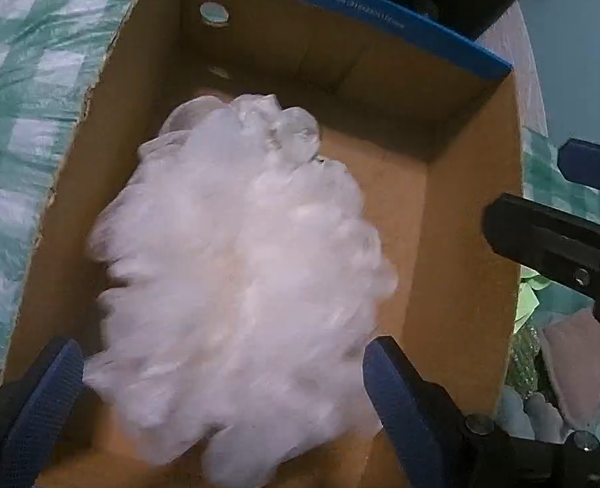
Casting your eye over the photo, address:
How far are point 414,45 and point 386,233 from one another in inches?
5.25

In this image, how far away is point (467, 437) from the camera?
0.246ft

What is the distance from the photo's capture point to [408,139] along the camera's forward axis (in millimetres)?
317

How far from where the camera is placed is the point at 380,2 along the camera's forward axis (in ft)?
0.67

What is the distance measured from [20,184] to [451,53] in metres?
0.30

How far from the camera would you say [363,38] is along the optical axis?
238 millimetres

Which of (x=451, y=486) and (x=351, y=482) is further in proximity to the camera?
(x=351, y=482)

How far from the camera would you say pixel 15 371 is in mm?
131

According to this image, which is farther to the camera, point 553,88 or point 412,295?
point 553,88

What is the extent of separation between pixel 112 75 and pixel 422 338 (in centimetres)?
24.3

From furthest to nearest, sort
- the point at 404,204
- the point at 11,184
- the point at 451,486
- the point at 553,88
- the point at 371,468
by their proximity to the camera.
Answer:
1. the point at 553,88
2. the point at 404,204
3. the point at 371,468
4. the point at 11,184
5. the point at 451,486

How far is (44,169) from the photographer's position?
0.778 ft

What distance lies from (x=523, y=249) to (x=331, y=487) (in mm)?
234

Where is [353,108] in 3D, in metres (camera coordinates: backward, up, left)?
(-0.307, 0.103, -0.044)

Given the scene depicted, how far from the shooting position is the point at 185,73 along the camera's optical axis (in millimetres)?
274

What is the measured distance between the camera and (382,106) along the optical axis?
1.004ft

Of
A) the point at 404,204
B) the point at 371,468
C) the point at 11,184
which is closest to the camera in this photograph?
the point at 11,184

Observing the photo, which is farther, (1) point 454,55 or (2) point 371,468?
(2) point 371,468

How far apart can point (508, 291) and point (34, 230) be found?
0.948 feet

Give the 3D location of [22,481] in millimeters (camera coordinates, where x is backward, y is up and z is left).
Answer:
(-62, -52, 55)

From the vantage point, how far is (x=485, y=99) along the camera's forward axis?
0.25 metres

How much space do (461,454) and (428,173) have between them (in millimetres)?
269

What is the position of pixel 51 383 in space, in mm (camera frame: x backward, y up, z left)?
(-82, -34, 58)
